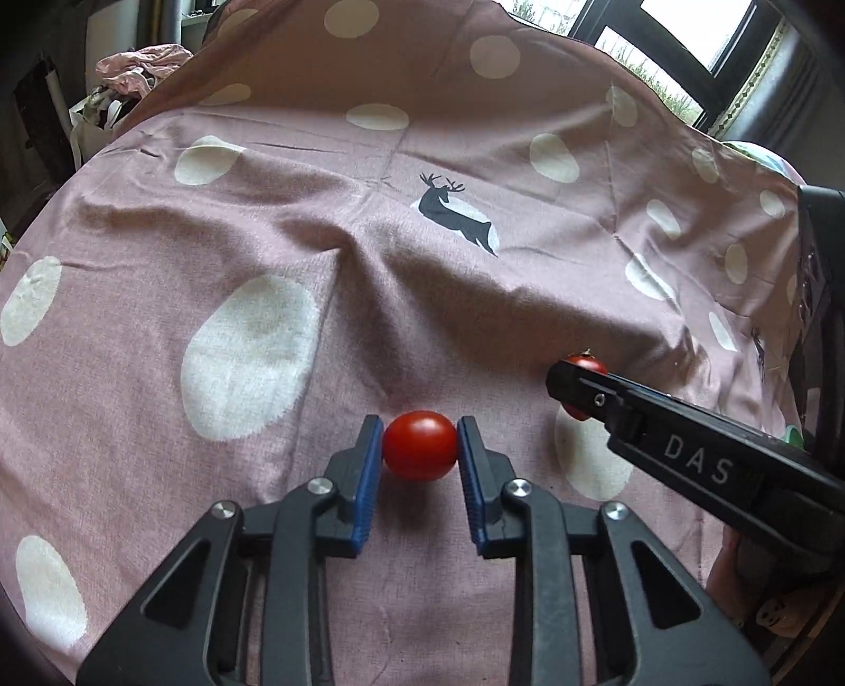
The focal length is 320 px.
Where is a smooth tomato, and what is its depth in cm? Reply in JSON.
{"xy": [420, 446], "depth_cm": 10.6}
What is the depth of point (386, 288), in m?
0.134
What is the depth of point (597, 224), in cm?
27.8
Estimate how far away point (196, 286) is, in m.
0.128
